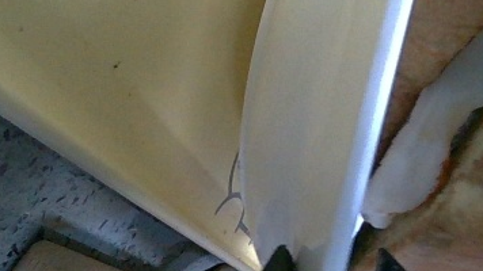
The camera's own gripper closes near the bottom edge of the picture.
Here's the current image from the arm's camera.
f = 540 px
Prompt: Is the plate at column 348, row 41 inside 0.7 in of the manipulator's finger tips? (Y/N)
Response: N

